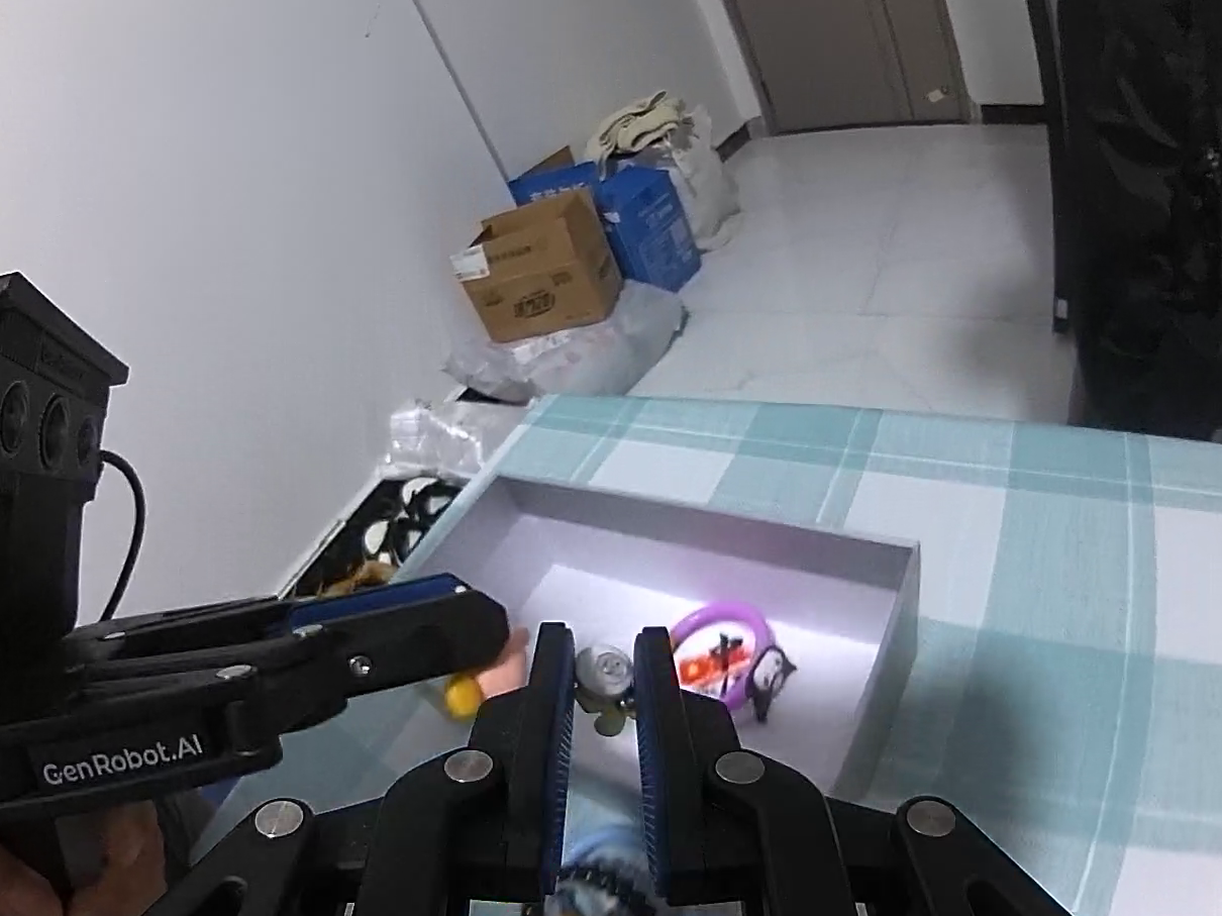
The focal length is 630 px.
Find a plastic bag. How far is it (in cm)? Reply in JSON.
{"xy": [603, 358], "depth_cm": 112.6}
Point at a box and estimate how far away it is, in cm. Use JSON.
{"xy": [541, 271], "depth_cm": 111.4}
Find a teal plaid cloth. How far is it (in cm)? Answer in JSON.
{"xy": [1103, 681], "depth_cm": 15.8}
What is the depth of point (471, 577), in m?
0.268
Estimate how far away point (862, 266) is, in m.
1.228
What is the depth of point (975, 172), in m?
1.408
